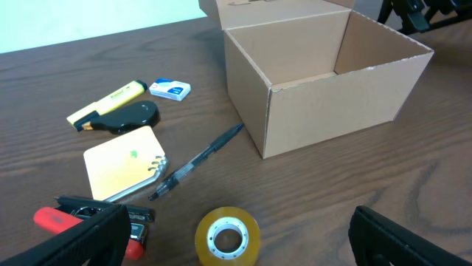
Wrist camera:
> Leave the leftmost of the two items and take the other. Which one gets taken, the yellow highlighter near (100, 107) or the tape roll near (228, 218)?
the tape roll
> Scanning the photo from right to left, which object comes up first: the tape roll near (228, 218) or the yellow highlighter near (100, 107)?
the tape roll
